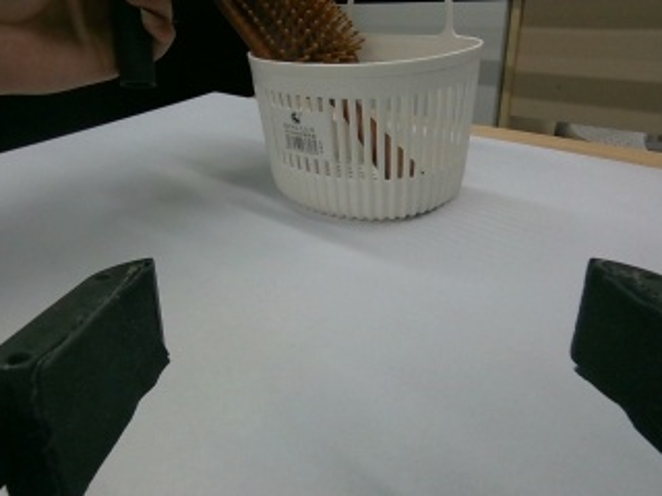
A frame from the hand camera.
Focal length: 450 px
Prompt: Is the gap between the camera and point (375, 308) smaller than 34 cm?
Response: yes

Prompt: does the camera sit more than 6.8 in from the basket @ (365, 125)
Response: yes

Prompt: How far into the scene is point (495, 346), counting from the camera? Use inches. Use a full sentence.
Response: The distance from the camera to point (495, 346) is 7.9 in.

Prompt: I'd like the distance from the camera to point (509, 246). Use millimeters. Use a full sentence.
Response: In camera coordinates, point (509, 246) has a depth of 267 mm.

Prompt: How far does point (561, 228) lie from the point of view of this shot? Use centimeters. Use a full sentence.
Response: Point (561, 228) lies at roughly 28.1 cm from the camera.

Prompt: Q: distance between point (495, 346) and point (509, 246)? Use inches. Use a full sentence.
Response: The straight-line distance between point (495, 346) and point (509, 246) is 3.4 in.

